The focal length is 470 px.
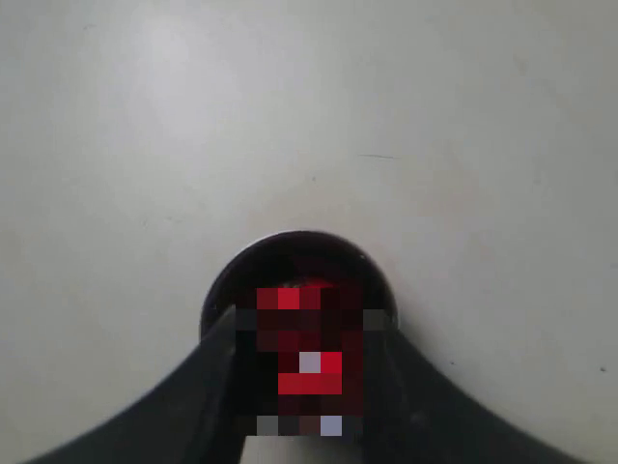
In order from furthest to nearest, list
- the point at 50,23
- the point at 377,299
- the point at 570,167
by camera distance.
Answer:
1. the point at 50,23
2. the point at 570,167
3. the point at 377,299

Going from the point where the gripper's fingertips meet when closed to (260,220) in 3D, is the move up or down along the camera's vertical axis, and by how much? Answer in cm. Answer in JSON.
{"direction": "up", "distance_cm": 2.7}

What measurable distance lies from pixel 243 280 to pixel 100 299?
0.112 meters

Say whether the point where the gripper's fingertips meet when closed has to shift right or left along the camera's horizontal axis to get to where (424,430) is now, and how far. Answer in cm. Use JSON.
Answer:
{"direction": "right", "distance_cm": 1.7}

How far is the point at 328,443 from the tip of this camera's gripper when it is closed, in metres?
0.125

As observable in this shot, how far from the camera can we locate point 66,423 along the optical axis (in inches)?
9.23

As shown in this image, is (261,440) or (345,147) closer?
(261,440)

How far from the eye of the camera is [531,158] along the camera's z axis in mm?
238

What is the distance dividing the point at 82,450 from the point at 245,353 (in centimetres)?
4.1

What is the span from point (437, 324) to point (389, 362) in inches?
5.82

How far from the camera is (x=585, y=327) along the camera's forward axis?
21.9 centimetres

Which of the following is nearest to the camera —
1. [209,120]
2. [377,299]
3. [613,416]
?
[377,299]

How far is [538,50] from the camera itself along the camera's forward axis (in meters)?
0.249

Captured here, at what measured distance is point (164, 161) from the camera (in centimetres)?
26.0

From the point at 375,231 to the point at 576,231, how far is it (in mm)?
94

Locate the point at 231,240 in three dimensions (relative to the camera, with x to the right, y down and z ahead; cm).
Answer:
(-4.0, 1.5, 24.6)

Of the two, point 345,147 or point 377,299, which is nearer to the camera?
point 377,299

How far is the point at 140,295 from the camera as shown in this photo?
0.245m

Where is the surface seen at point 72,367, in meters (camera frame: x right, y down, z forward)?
(-0.117, 0.078, 0.240)

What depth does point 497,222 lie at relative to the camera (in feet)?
0.763

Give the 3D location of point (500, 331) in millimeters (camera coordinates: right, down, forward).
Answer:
(90, 55, 222)

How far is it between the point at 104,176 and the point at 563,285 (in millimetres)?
239

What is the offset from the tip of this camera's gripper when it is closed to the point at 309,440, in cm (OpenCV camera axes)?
(0.1, 7.4, 10.1)

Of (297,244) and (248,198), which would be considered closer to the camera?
(297,244)

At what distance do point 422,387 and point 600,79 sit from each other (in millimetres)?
228

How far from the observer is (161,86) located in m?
0.270

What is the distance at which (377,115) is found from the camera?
25.2 centimetres
